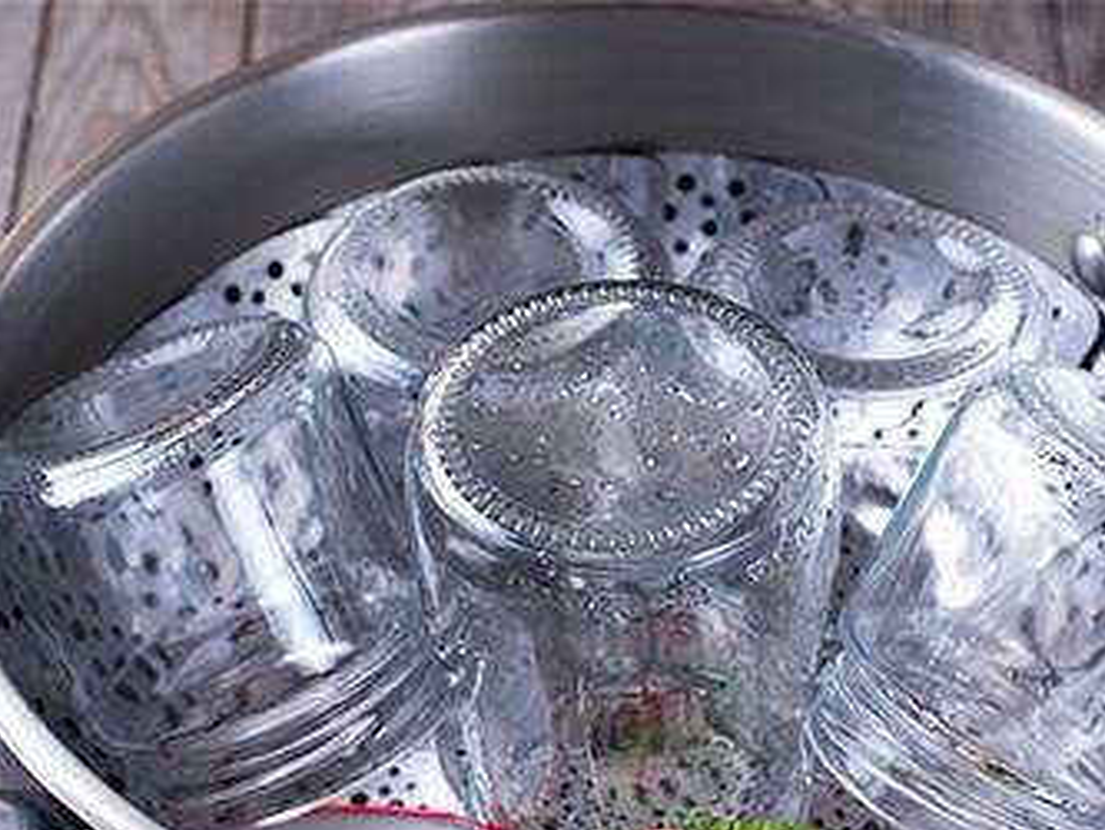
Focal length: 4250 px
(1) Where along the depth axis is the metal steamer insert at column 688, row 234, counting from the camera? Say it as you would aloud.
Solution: thirty-four inches
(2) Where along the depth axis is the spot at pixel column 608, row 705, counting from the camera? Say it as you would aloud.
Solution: thirty inches
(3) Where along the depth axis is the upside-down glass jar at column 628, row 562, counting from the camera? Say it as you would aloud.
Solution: twenty-nine inches
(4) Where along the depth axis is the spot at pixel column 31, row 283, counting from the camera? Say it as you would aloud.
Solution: thirty-one inches
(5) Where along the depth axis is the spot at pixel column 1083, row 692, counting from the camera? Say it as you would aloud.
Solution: thirty inches
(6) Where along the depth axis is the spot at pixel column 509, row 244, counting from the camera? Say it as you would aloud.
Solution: thirty-three inches
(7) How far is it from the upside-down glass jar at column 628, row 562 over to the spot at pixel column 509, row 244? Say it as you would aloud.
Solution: five inches
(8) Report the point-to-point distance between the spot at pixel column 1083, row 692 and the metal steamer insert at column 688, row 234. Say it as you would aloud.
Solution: six inches
